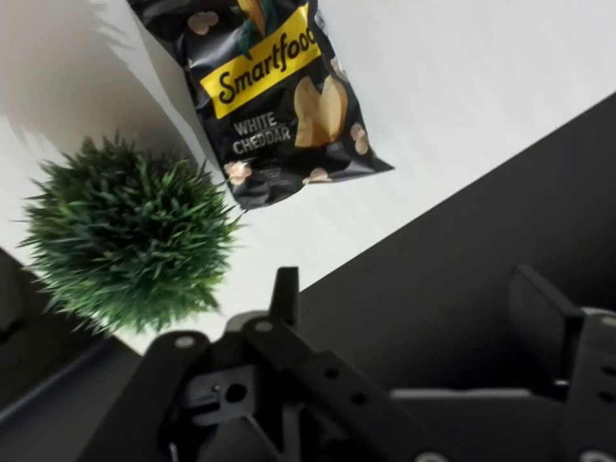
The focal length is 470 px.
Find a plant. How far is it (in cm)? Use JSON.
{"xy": [129, 231], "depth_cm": 27.5}
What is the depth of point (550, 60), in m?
0.313
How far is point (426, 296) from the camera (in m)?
0.421
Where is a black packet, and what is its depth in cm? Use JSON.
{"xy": [271, 103], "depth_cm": 30.9}
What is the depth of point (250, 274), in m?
0.417
